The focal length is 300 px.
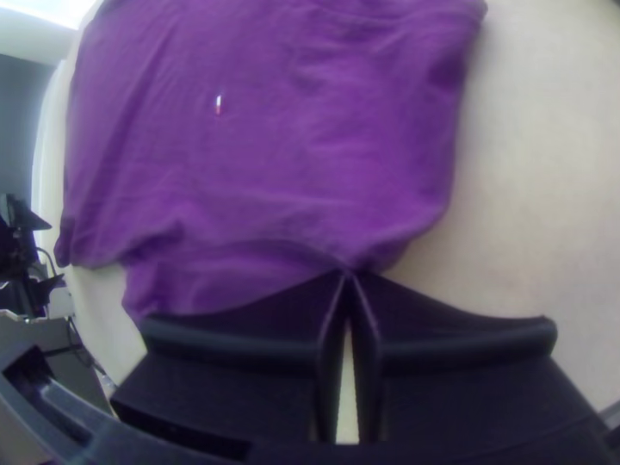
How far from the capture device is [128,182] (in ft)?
0.72

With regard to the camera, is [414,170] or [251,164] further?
[251,164]

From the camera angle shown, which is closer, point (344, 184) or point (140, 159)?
point (344, 184)

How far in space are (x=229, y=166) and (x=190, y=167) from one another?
0.04m

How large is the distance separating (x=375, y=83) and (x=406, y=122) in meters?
0.03

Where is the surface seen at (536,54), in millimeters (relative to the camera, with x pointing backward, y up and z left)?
(-86, 79, -101)

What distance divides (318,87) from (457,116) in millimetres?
70

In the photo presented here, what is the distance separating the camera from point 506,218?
0.10m

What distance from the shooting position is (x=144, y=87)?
0.686ft

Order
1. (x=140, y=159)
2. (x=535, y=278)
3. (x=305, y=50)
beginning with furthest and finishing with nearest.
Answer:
(x=140, y=159), (x=305, y=50), (x=535, y=278)

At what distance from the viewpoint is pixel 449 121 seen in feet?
0.34

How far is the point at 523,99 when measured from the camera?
0.307 feet

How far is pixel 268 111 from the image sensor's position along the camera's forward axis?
0.499ft

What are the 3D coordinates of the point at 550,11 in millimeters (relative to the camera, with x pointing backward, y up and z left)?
(-76, 106, -115)

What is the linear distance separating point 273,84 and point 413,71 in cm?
8.0

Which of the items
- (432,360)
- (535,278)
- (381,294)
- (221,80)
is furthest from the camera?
(221,80)

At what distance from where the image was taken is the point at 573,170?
0.09 meters

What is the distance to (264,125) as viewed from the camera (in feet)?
0.50

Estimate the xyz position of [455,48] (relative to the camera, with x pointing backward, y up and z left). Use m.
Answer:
(-0.094, 0.076, -0.059)

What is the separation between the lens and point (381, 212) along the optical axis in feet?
0.40

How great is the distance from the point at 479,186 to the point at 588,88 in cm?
7.6

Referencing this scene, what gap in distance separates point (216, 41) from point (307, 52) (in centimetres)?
8.4

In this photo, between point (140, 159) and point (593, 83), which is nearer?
point (593, 83)
